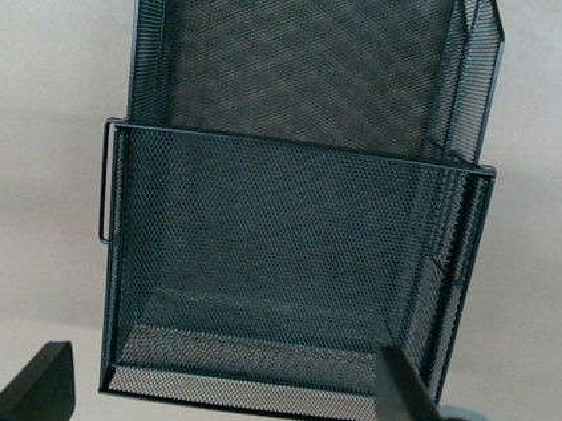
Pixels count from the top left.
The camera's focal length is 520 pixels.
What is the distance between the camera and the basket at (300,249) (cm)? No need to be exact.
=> 49
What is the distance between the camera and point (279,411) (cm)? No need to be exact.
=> 37
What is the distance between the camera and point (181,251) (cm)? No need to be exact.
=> 49
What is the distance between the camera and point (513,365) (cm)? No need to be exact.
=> 55
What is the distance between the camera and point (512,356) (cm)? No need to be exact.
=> 54
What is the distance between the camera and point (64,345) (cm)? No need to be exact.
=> 14
